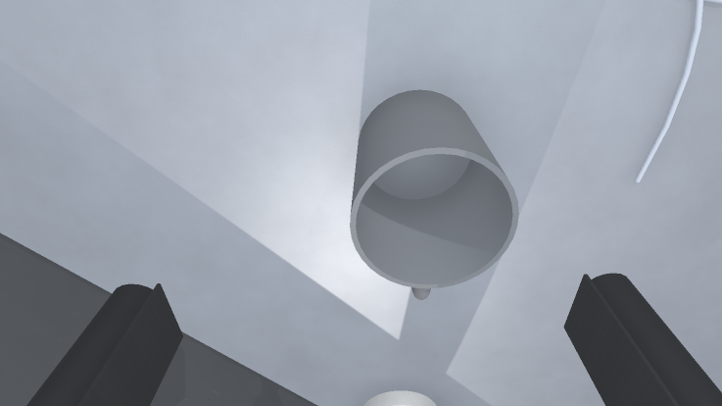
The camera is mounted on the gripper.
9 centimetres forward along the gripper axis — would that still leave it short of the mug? yes
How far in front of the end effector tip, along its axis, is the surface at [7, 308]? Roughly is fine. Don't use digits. seventeen centimetres
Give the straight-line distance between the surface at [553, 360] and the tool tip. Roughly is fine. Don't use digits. thirty-eight centimetres
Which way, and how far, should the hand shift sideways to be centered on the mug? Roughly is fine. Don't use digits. right by four centimetres
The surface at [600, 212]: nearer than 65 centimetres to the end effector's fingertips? yes
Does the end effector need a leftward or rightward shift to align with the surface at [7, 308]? left
